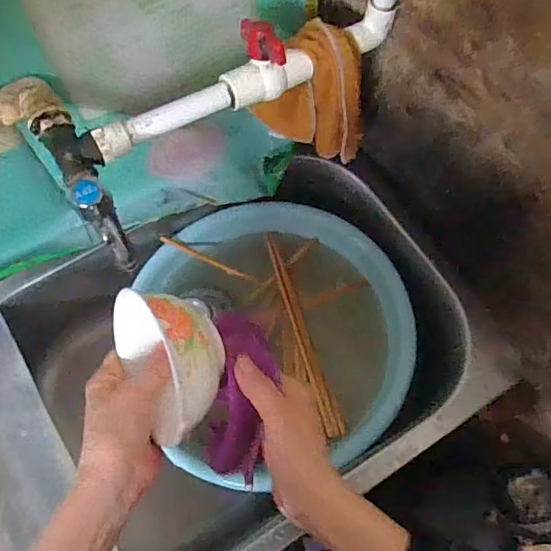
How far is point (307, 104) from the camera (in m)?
0.43
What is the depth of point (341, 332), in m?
0.57
